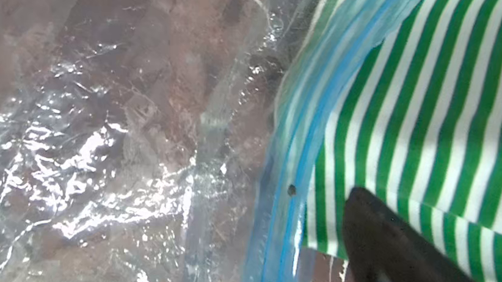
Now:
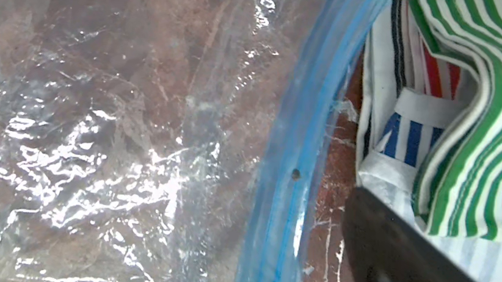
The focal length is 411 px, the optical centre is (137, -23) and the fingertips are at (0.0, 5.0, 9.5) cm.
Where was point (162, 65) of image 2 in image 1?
[178, 81]
